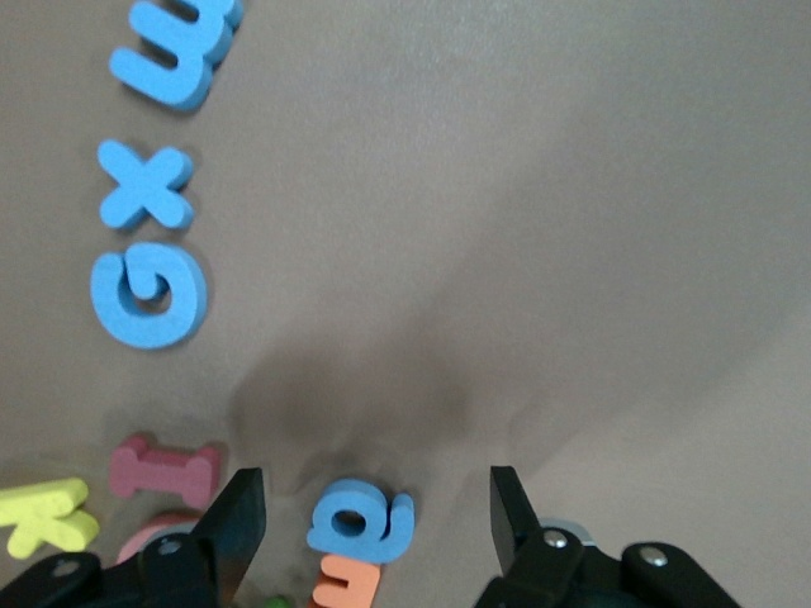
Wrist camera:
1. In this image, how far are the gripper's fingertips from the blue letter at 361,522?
1.5 centimeters
